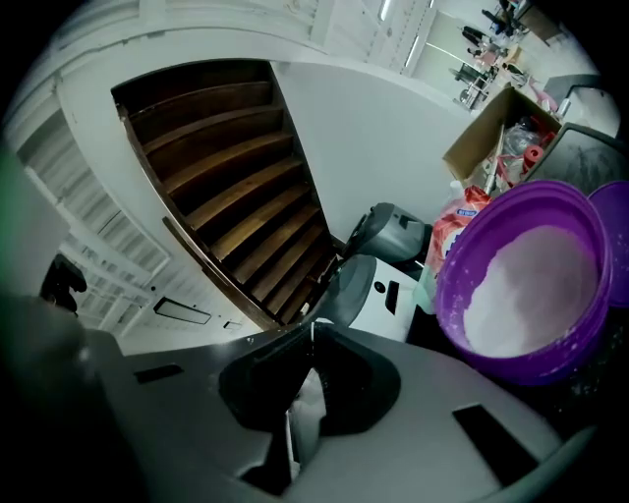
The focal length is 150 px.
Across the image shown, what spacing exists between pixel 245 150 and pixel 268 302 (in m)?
1.405

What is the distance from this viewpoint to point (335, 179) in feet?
4.516

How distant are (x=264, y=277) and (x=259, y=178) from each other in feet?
2.998

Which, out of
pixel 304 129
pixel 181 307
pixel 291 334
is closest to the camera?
pixel 291 334

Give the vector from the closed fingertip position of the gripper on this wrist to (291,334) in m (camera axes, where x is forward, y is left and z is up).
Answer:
(-0.017, 0.007, -0.002)

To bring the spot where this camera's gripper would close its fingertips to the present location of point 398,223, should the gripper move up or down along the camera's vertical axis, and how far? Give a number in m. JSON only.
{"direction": "up", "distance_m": 0.248}

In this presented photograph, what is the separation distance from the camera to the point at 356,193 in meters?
1.358

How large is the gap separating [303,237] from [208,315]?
209.1cm

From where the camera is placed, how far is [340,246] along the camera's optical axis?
2092 mm

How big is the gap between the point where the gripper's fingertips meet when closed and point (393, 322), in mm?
505

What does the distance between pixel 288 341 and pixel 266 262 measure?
1.301m

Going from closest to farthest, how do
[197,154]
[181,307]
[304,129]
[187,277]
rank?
[197,154]
[304,129]
[181,307]
[187,277]

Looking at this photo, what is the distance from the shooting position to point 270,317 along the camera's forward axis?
57.48 inches

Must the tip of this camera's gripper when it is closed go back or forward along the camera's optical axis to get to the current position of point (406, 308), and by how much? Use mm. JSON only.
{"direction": "forward", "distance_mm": 395}

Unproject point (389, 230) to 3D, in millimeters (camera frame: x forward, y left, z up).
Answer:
(928, -514, 140)

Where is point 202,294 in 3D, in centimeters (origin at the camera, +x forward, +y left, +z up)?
(215.0, 189.3, -74.0)

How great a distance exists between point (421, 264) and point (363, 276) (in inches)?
23.43

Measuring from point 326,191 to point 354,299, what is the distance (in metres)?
1.311

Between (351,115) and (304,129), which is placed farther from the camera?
(304,129)

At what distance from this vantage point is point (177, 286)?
154.9cm

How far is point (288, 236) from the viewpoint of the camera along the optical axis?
56.56 inches

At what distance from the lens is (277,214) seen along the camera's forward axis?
129.7 centimetres

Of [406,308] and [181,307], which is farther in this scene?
[181,307]

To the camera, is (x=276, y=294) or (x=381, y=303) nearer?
(x=381, y=303)

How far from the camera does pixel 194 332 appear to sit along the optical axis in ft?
7.845

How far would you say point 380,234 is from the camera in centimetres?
93.6

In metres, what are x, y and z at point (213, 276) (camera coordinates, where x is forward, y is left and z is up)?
(1.545, 1.172, -0.299)
